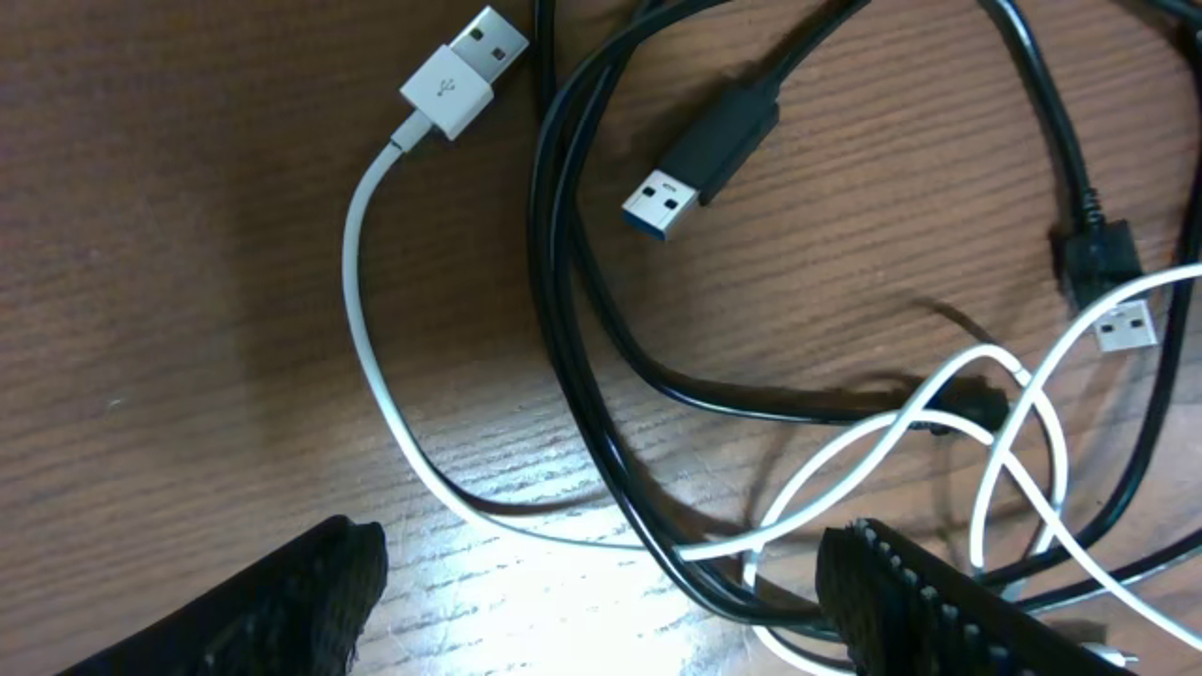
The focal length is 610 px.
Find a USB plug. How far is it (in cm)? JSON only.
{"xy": [447, 87], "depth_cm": 12.2}
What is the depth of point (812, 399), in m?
0.155
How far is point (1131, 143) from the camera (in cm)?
16.6
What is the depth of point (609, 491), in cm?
14.6
